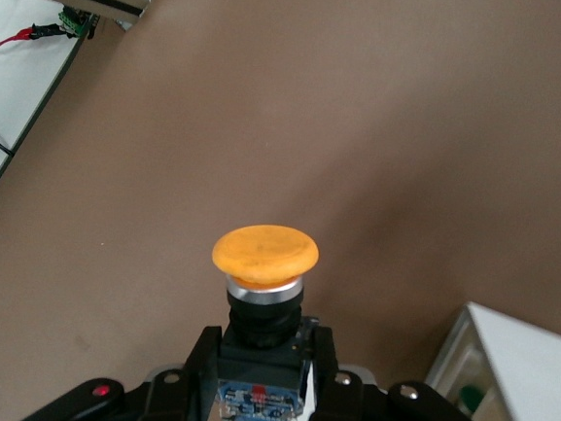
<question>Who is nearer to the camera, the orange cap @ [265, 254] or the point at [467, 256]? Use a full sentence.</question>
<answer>Of the orange cap @ [265, 254] and the point at [467, 256], the one in front from the camera's view is the orange cap @ [265, 254].</answer>
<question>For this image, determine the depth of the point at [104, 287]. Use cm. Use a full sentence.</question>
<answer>The distance between the lens and the point at [104, 287] is 63.9 centimetres.</answer>
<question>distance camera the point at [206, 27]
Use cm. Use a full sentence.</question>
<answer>In this image, the depth of the point at [206, 27] is roughly 47.4 centimetres.</answer>
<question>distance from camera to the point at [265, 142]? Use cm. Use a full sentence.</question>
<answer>The point at [265, 142] lies at roughly 49.6 centimetres from the camera.</answer>
